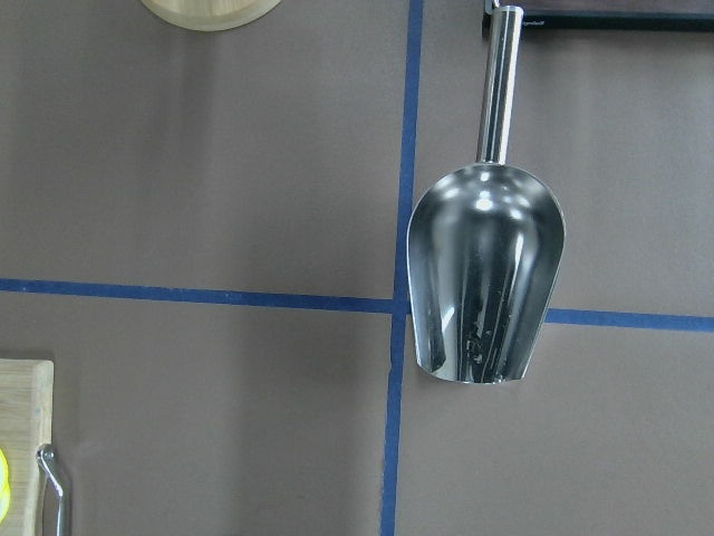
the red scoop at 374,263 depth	not found
